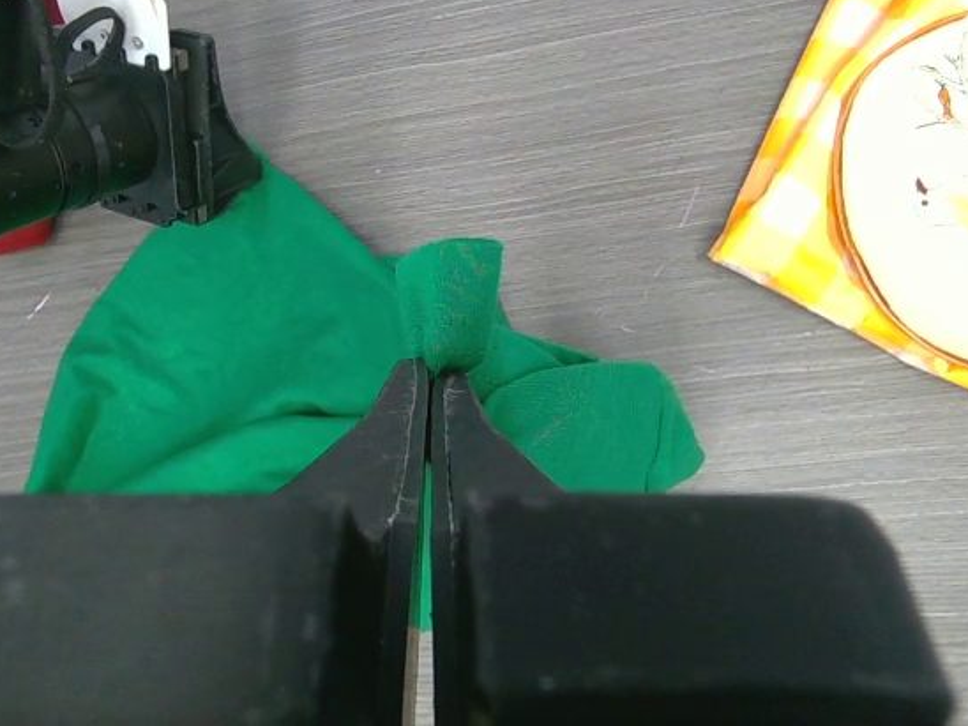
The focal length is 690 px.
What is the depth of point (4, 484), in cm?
46.1
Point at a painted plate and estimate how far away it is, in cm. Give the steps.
Pixel: (921, 159)
Edges: (919, 32), (919, 340)
Size in the image = 340 - 32 = 308 px
Physical size ≈ 16.4 cm
Depth = focal length * physical size / size in the image = 690 * 16.4 / 308 = 36.7 cm
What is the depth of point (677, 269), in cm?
40.2
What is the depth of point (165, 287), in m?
0.454
